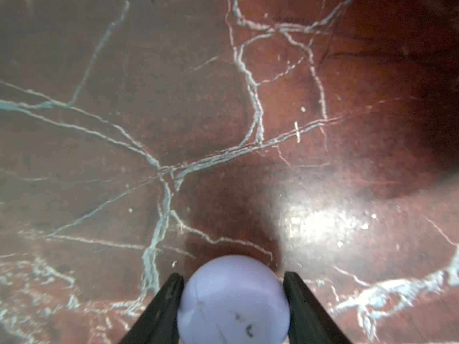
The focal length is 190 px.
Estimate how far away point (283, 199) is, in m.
0.099
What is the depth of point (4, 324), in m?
0.115
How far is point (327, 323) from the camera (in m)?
0.062
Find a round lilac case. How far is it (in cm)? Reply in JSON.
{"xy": [234, 305], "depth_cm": 7.7}
